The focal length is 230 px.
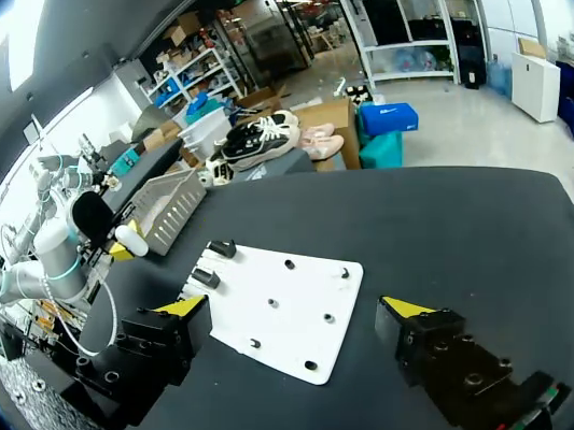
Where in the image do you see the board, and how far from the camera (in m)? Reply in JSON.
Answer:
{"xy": [291, 290], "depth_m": 0.291}

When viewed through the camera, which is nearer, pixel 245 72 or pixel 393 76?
pixel 393 76

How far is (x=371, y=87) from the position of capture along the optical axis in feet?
8.278

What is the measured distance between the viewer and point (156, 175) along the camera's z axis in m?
1.300

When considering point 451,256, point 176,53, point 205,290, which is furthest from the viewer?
point 176,53

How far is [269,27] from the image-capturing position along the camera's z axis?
3.512 m

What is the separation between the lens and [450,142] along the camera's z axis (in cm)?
134.8

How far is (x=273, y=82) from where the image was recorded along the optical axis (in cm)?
378.8

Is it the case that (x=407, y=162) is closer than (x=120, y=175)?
Yes

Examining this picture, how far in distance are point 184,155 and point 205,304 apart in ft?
6.755

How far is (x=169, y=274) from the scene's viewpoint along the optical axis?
1.438 ft

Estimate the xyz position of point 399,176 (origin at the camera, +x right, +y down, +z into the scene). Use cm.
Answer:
(19.2, -6.6, 35.3)

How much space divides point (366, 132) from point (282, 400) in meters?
1.316

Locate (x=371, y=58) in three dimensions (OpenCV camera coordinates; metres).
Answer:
(1.098, -2.097, 2.351)

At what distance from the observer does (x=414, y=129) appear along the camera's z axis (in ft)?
3.679

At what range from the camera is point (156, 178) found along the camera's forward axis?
696 millimetres

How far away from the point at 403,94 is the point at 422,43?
74.6 cm

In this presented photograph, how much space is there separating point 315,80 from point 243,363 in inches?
165.34
